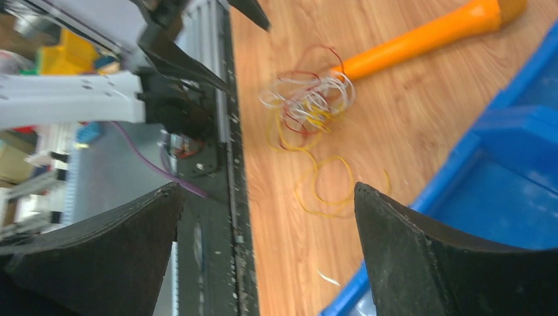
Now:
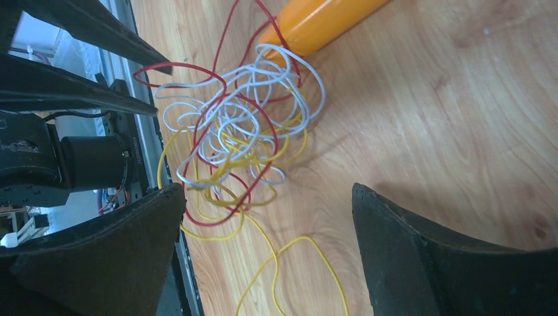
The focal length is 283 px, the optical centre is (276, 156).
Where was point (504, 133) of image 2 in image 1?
[415, 116]
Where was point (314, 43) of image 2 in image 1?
[354, 76]
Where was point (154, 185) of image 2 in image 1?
[224, 140]
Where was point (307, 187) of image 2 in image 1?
[337, 137]
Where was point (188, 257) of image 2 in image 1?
[240, 186]
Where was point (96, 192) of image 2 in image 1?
[160, 145]
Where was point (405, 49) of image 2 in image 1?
[387, 86]
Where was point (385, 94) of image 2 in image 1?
[378, 101]
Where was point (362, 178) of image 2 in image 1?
[364, 131]
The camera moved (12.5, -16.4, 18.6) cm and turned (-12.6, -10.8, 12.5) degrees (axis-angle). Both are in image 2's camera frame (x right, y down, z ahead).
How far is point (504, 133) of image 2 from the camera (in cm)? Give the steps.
In image 1: (415, 116)
Lens distortion: small
With the camera's turn undone = (415, 116) rotated by (12.6, 10.8, -12.5) degrees = (480, -3)
Disparity in y = -3 - 133 = -136 px
Pixels from centre = -3 - 156 = -159 px
Depth = (focal length × move down - pixels from centre × move ahead) / disparity = (283 × (-16.4) - (-159) × 18.6) / (-136) = (-4641.2 - (-2957.4)) / (-136) = -1683.8 / (-136) = 12.4 cm
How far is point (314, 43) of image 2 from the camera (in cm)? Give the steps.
In image 1: (354, 76)
Lens distortion: small
With the camera's turn undone = (354, 76) rotated by (12.6, 10.8, -12.5) degrees = (396, -31)
Disparity in x = 396 - 314 = 82 px
Pixels from centre = 396 - 276 = 120 px
Depth = (focal length × move right - pixels from centre × move ahead) / disparity = (283 × 12.5 - 120 × 18.6) / 82 = (3537.5 - 2232) / 82 = 1305.5 / 82 = 15.9 cm
